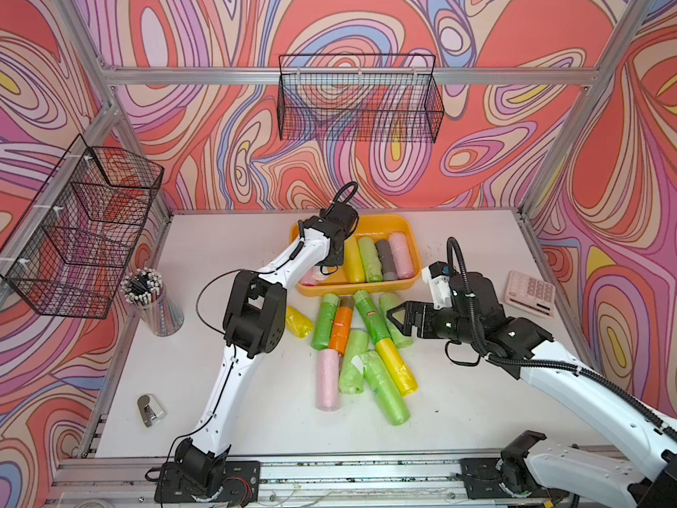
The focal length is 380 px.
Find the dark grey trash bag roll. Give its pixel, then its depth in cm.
(387, 267), 104.1 cm
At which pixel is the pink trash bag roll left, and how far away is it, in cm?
(328, 361), 86.8 cm
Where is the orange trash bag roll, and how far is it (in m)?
(338, 341), 0.918 m
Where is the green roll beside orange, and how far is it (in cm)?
(326, 317), 94.9 cm
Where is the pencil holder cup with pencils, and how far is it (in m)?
(143, 288), 0.872 m
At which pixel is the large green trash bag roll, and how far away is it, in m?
(390, 401), 0.814 m
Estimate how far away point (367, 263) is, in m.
1.04
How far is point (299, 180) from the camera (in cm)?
117.4
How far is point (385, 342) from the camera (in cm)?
90.0
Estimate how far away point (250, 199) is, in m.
1.22
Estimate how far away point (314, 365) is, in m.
0.90
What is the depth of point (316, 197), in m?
1.23
